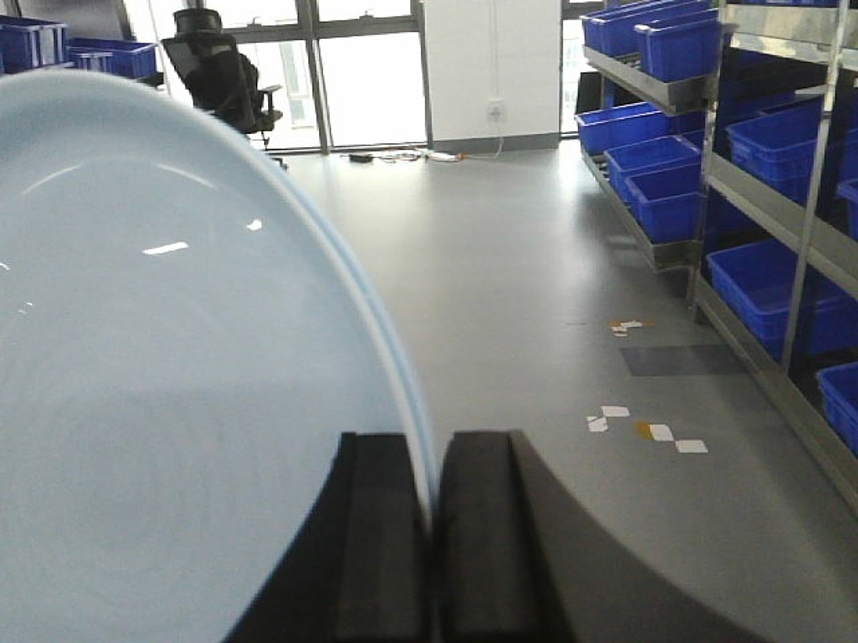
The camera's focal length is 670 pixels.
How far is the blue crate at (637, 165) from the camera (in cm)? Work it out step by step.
Real size ≈ 36.6 cm
Opposite edges: (608, 180), (686, 142)
Size in the image = sqrt((686 - 608)^2 + (180 - 142)^2) = 87 px
Distance = focal length * real size / size in the image = 670 * 36.6 / 87 = 281.9 cm
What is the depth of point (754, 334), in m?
1.819
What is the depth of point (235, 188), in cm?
14.1
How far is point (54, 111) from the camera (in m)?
0.147
